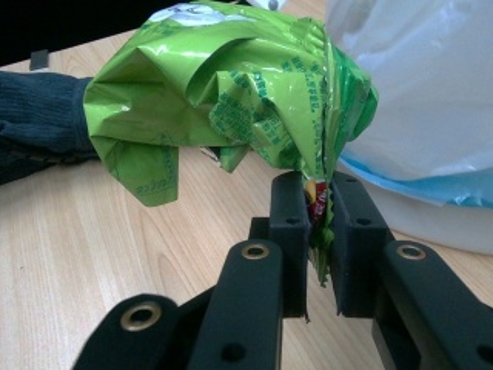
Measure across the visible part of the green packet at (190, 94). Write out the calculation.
Real span: about 6.8 cm
Edge pixels: (110, 60), (337, 158)
Span in the image = sqrt((337 - 110)^2 + (158 - 60)^2) = 247 px
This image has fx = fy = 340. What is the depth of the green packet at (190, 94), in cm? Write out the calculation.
Depth = focal length * real span / span in the image = 340 * 6.8 / 247 = 9.4 cm
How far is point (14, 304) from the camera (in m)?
0.233
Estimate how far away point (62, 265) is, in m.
0.251
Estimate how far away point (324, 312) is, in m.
0.226
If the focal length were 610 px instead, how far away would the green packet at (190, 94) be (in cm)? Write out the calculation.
Depth = focal length * real span / span in the image = 610 * 6.8 / 247 = 16.8 cm
